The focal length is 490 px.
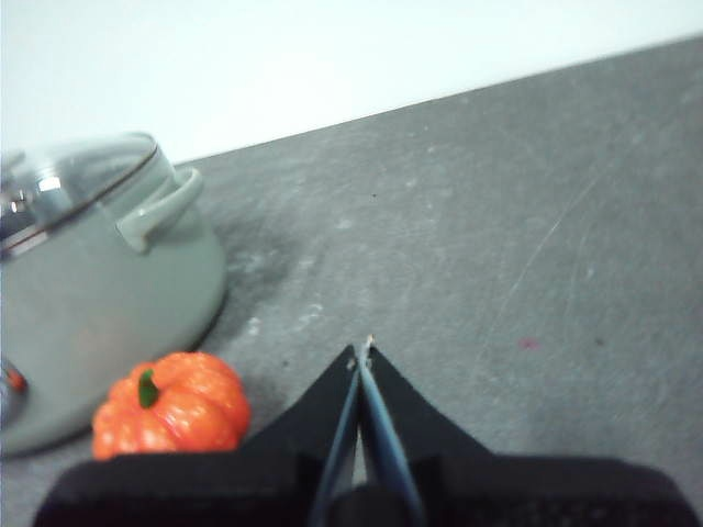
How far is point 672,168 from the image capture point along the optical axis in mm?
390

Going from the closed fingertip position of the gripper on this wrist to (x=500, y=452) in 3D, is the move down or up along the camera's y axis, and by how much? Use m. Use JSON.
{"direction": "down", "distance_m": 0.066}

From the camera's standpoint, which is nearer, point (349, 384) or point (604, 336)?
point (349, 384)

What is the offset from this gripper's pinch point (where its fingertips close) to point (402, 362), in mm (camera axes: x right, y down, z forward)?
(26, 37, 172)

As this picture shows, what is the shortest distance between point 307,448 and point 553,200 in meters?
0.374

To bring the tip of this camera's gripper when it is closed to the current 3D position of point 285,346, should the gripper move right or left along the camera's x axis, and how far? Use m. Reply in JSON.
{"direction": "left", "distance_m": 0.054}

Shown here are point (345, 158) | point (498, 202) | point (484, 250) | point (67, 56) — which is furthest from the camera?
point (67, 56)

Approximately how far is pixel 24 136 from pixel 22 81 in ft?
0.353

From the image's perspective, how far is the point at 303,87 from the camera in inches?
30.35

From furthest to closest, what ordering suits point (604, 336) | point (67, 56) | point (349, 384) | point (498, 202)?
point (67, 56) → point (498, 202) → point (604, 336) → point (349, 384)

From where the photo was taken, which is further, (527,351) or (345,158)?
(345,158)

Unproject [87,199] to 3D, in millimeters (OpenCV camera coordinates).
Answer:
(-165, -38, 301)

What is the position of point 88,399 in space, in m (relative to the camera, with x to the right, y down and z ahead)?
(-0.171, 0.087, 0.313)

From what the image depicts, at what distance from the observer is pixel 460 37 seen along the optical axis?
69.2 cm

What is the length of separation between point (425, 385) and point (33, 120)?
35.99 inches

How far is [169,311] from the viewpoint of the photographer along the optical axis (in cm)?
34.0

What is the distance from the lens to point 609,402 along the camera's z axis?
0.242 metres

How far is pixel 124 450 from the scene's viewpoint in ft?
0.812

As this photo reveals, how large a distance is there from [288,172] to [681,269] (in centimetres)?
48.0

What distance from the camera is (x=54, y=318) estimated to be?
28.9 cm

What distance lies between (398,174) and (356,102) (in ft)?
0.894

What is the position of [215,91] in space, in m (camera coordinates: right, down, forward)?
(-0.232, -0.274, 0.799)

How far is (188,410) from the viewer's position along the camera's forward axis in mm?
257

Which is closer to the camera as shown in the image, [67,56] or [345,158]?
[345,158]

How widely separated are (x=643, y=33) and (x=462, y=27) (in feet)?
0.759

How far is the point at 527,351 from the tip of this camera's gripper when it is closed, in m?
0.179

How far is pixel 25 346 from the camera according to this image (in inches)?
11.23
